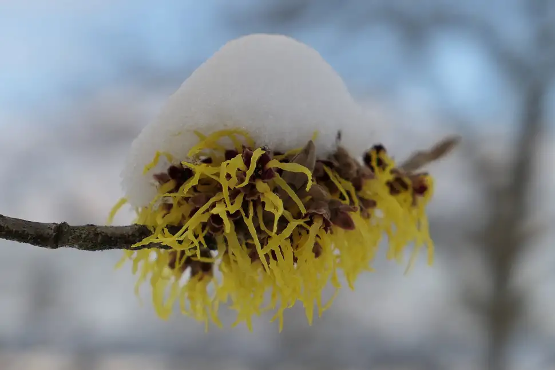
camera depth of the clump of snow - 89 millimetres.
